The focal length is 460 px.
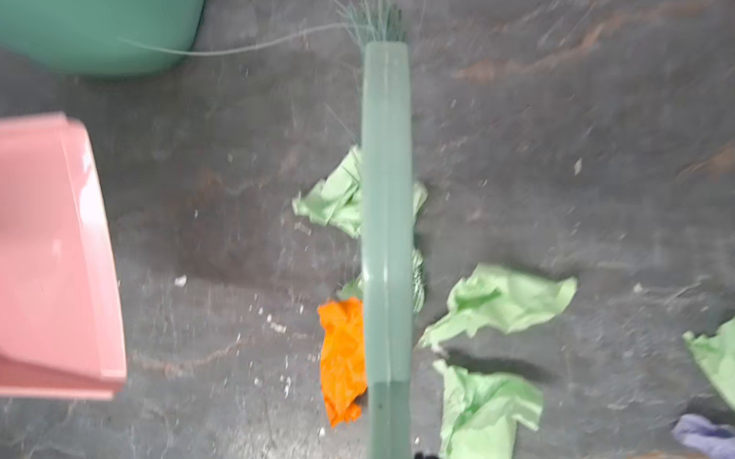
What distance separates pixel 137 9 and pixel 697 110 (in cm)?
40.6

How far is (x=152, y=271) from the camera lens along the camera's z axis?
0.402m

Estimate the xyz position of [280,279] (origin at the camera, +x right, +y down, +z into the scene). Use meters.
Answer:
(-0.068, 0.036, 0.363)

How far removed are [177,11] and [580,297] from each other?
381 millimetres

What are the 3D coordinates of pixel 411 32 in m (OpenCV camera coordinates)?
(0.035, -0.145, 0.357)

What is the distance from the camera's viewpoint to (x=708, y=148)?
28.2 cm

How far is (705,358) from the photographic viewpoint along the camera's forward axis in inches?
10.27

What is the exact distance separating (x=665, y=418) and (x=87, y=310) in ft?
1.123

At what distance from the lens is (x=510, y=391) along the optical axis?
29.8cm

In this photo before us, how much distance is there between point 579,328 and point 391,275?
0.824 ft

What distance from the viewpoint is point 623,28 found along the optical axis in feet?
1.007

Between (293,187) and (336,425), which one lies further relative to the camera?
(293,187)

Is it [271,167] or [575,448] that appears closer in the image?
[575,448]

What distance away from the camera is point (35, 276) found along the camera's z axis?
10.74 inches

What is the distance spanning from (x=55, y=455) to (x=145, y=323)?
13.3 centimetres

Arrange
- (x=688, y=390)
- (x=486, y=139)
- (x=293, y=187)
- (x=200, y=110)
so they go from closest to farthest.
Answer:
(x=688, y=390)
(x=486, y=139)
(x=293, y=187)
(x=200, y=110)

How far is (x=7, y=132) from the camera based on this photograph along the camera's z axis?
251mm

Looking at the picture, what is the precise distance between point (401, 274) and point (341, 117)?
297 mm

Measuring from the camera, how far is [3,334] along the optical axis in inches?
11.33

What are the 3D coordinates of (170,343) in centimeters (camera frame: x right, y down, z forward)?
(-16.1, 8.7, 38.6)

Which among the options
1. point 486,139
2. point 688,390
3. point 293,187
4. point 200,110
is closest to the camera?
point 688,390

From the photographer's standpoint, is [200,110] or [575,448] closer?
[575,448]

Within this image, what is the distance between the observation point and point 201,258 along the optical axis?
388 mm
